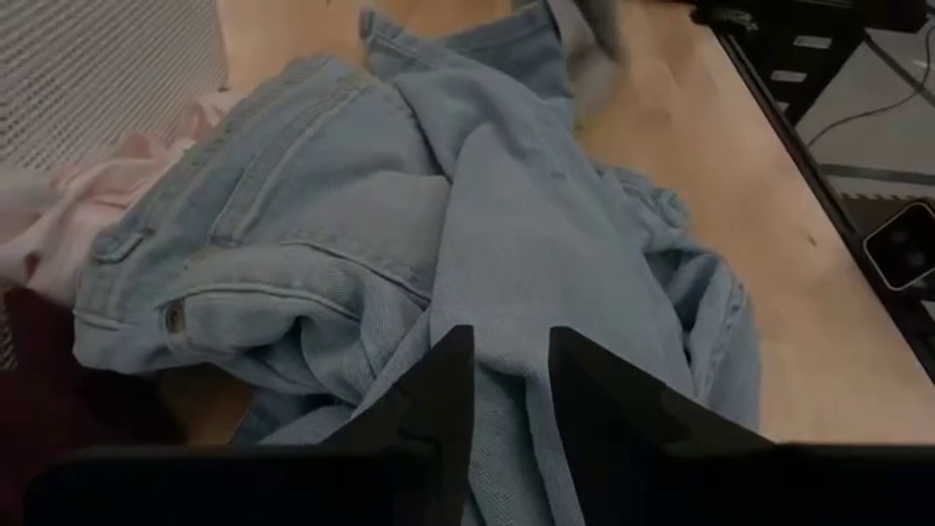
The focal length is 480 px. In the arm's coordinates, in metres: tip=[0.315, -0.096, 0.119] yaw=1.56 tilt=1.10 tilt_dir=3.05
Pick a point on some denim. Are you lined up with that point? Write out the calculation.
Denim: pixel (390, 209)
Spot straight below the gripper: (493, 406)
Error right in the image ≈ -0.038 m
Error up in the image ≈ 0.090 m
Image right, in the arm's axes = (cos(yaw), sin(yaw)) = (cos(1.56), sin(1.56)) = (0.011, 1.000)
Image up, in the arm's axes = (-sin(yaw), cos(yaw)) = (-1.000, 0.011)
Move = error right × image right + error up × image up = -0.038 × (0.011, 1.000) + 0.090 × (-1.000, 0.011) = (-0.090, -0.037) m
New position = tip + move = (0.315, -0.096) + (-0.090, -0.037) = (0.225, -0.133) m
Length of the move = √((-0.090)² + (-0.037)²) = 0.097 m
Lined up (within 0.02 m)? 0.097 ≥ 0.02, so no
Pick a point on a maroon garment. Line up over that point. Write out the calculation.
Maroon garment: pixel (73, 408)
Spot straight below the gripper: (493, 406)
Error right in the image ≈ -0.145 m
Error up in the image ≈ 0.019 m
Image right, in the arm's axes = (cos(yaw), sin(yaw)) = (cos(1.56), sin(1.56)) = (0.011, 1.000)
Image up, in the arm's axes = (-sin(yaw), cos(yaw)) = (-1.000, 0.011)
Move = error right × image right + error up × image up = -0.145 × (0.011, 1.000) + 0.019 × (-1.000, 0.011) = (-0.021, -0.145) m
New position = tip + move = (0.315, -0.096) + (-0.021, -0.145) = (0.294, -0.241) m
Length of the move = √((-0.021)² + (-0.145)²) = 0.147 m
Lined up before moving (within 0.02 m)? 0.147 ≥ 0.02, so no
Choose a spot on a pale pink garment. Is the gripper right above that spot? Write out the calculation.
Pale pink garment: pixel (63, 203)
Spot straight below the gripper: (493, 406)
Error right in the image ≈ -0.167 m
Error up in the image ≈ 0.085 m
Image right, in the arm's axes = (cos(yaw), sin(yaw)) = (cos(1.56), sin(1.56)) = (0.011, 1.000)
Image up, in the arm's axes = (-sin(yaw), cos(yaw)) = (-1.000, 0.011)
Move = error right × image right + error up × image up = -0.167 × (0.011, 1.000) + 0.085 × (-1.000, 0.011) = (-0.087, -0.166) m
New position = tip + move = (0.315, -0.096) + (-0.087, -0.166) = (0.228, -0.262) m
Length of the move = √((-0.087)² + (-0.166)²) = 0.187 m
Lined up (within 0.02 m)? 0.187 ≥ 0.02, so no
